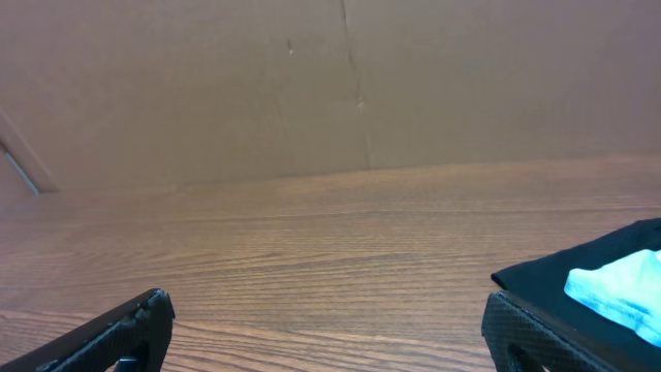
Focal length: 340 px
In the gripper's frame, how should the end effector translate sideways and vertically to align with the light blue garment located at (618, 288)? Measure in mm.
It's 242 mm right and 123 mm down in the gripper's frame.
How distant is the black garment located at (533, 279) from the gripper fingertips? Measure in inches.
I'd put it at 12.2 in.
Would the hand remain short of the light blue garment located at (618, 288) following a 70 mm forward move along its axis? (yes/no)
yes
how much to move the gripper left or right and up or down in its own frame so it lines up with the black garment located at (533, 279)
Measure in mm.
The alignment correction needed for the black garment located at (533, 279) in the gripper frame is 199 mm right and 147 mm down.
